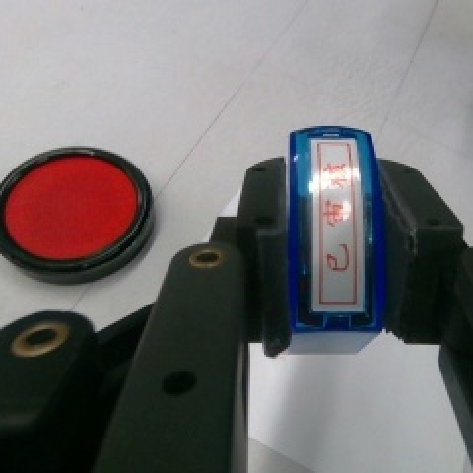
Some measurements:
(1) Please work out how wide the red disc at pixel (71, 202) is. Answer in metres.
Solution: 0.055 m
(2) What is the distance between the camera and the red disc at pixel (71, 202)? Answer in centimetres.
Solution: 19.5 cm
